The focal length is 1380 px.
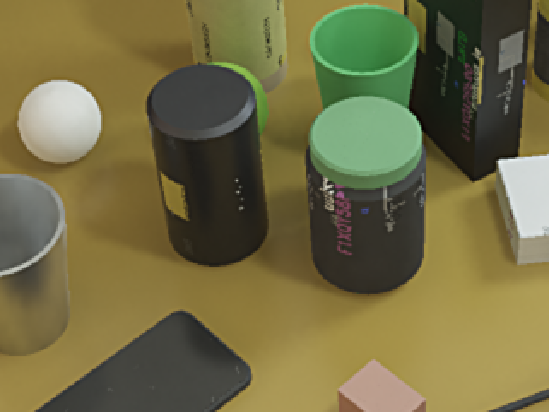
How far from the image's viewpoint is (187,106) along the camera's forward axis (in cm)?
81.4

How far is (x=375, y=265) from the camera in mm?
839

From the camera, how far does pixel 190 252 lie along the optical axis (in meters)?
0.880

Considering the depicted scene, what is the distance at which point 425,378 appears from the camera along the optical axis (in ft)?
2.693

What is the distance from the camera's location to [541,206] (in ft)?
2.857

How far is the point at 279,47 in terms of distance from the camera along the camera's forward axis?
3.219ft

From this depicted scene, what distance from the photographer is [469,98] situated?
0.877 metres
